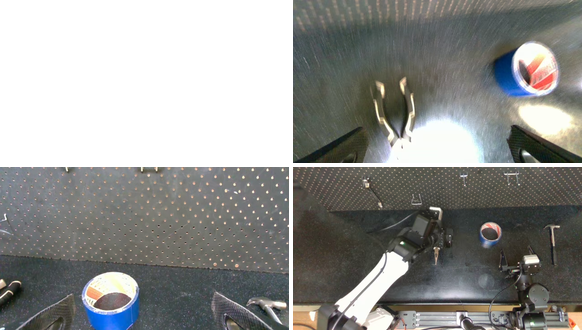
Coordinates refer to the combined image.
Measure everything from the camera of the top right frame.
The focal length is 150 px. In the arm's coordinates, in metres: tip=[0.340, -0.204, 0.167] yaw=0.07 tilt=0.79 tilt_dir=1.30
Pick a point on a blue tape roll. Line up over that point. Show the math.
Blue tape roll: at (525, 68)
Spot straight below the gripper: (410, 127)
Offset right in the image ≈ 0.249 m
Offset up in the image ≈ 0.131 m
Image right, in the arm's axes = (cos(yaw), sin(yaw)) = (cos(0.07), sin(0.07)) = (0.998, 0.070)
Image up, in the arm's axes = (-sin(yaw), cos(yaw)) = (-0.070, 0.998)
Move = offset right · image right + offset up · image up = 0.249 · (0.998, 0.070) + 0.131 · (-0.070, 0.998) = (0.239, 0.148) m
Goal = tip + move = (0.340, -0.204) + (0.239, 0.148) = (0.579, -0.056) m
Distance to move = √(0.239² + 0.148²) = 0.281 m
Lined up already (within 0.02 m)? 0.281 ≥ 0.02, so no
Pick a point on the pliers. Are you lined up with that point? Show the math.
Pliers: at (409, 111)
Spot straight below the gripper: (410, 127)
Offset right in the image ≈ -0.003 m
Offset up in the image ≈ 0.025 m
Image right, in the arm's axes = (cos(yaw), sin(yaw)) = (cos(0.07), sin(0.07)) = (0.998, 0.070)
Image up, in the arm's axes = (-sin(yaw), cos(yaw)) = (-0.070, 0.998)
Move = offset right · image right + offset up · image up = -0.003 · (0.998, 0.070) + 0.025 · (-0.070, 0.998) = (-0.005, 0.025) m
Goal = tip + move = (0.340, -0.204) + (-0.005, 0.025) = (0.335, -0.179) m
Distance to move = √((-0.005)² + 0.025²) = 0.025 m
Lined up (within 0.02 m)? 0.025 ≥ 0.02, so no
